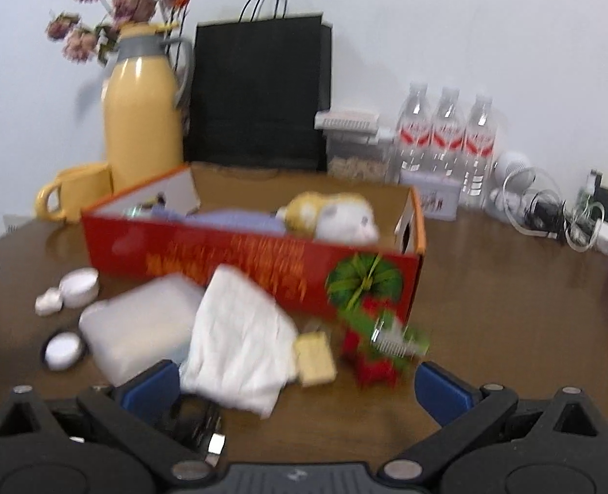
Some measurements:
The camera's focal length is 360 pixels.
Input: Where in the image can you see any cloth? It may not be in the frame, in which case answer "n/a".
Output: (242, 341)
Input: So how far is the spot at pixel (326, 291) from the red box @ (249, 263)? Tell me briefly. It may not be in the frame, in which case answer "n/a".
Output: The distance is about 0.065 meters.
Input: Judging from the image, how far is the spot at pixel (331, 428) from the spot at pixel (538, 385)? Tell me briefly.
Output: ~0.170 meters
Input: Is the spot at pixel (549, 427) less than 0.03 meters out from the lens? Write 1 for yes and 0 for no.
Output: 0
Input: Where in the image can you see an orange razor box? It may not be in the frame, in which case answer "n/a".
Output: n/a
